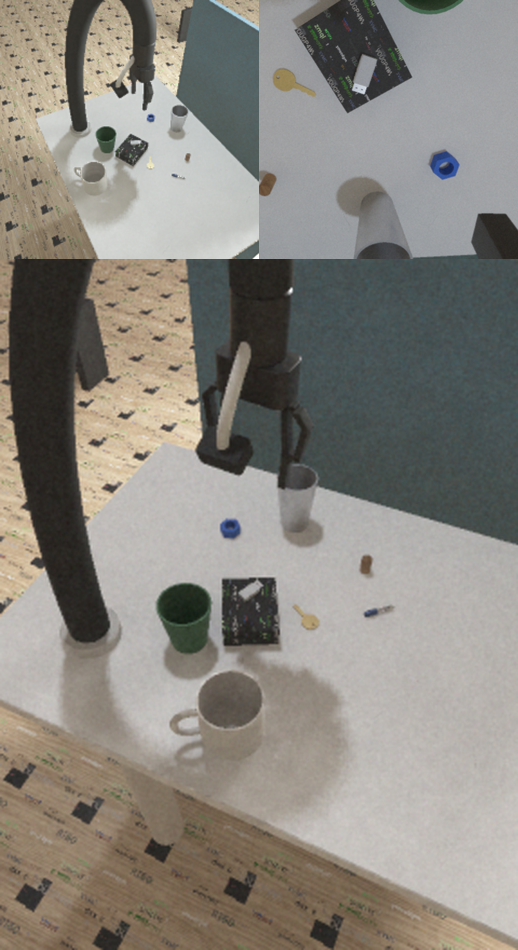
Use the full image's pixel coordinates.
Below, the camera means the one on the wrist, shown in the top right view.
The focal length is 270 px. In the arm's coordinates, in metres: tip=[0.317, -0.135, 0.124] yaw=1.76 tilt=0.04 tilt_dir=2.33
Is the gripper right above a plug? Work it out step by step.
Plug: at (363, 73)
Where the gripper would land: (357, 77)
Gap right in the image ≈ 0.007 m
Gap up in the image ≈ 0.004 m
Image right, in the arm's axes = (cos(yaw), sin(yaw)) = (cos(1.76), sin(1.76)) = (-0.188, 0.982)
Image up, in the arm's axes = (-sin(yaw), cos(yaw)) = (-0.982, -0.188)
Move = gap right * image right + gap up * image up = 0.007 * (-0.188, 0.982) + 0.004 * (-0.982, -0.188) = (-0.005, 0.006) m
New position = tip + move = (0.317, -0.135) + (-0.005, 0.006) = (0.312, -0.129) m
Distance to move = sqrt((-0.005)^2 + 0.006^2) = 0.008 m
Lined up (within 0.02 m)? 0.008 < 0.02, so yes
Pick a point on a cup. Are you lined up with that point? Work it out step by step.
Cup: at (380, 229)
Where the gripper would land: (357, 77)
Gap right in the image ≈ 0.028 m
Gap up in the image ≈ -0.170 m
Image right, in the arm's axes = (cos(yaw), sin(yaw)) = (cos(1.76), sin(1.76)) = (-0.188, 0.982)
Image up, in the arm's axes = (-sin(yaw), cos(yaw)) = (-0.982, -0.188)
Move = gap right * image right + gap up * image up = 0.028 * (-0.188, 0.982) + (-0.170) * (-0.982, -0.188) = (0.162, 0.059) m
New position = tip + move = (0.317, -0.135) + (0.162, 0.059) = (0.479, -0.076) m
Distance to move = sqrt(0.162^2 + 0.059^2) = 0.172 m
Lined up (within 0.02 m)? 0.172 >= 0.02, so no
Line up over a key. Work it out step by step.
Key: at (289, 82)
Where the gripper would land: (357, 77)
Gap right in the image ≈ -0.084 m
Gap up in the image ≈ -0.017 m
Image right, in the arm's axes = (cos(yaw), sin(yaw)) = (cos(1.76), sin(1.76)) = (-0.188, 0.982)
Image up, in the arm's axes = (-sin(yaw), cos(yaw)) = (-0.982, -0.188)
Move = gap right * image right + gap up * image up = -0.084 * (-0.188, 0.982) + (-0.017) * (-0.982, -0.188) = (0.032, -0.079) m
New position = tip + move = (0.317, -0.135) + (0.032, -0.079) = (0.349, -0.214) m
Distance to move = sqrt(0.032^2 + (-0.079)^2) = 0.085 m
Lined up to begin with (within 0.02 m)? 0.085 >= 0.02, so no
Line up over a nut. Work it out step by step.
Nut: at (448, 169)
Where the gripper would land: (357, 77)
Gap right in the image ≈ 0.129 m
Gap up in the image ≈ -0.136 m
Image right, in the arm's axes = (cos(yaw), sin(yaw)) = (cos(1.76), sin(1.76)) = (-0.188, 0.982)
Image up, in the arm's axes = (-sin(yaw), cos(yaw)) = (-0.982, -0.188)
Move = gap right * image right + gap up * image up = 0.129 * (-0.188, 0.982) + (-0.136) * (-0.982, -0.188) = (0.109, 0.152) m
New position = tip + move = (0.317, -0.135) + (0.109, 0.152) = (0.426, 0.017) m
Distance to move = sqrt(0.109^2 + 0.152^2) = 0.187 m
Lined up to begin with (within 0.02 m)? 0.187 >= 0.02, so no
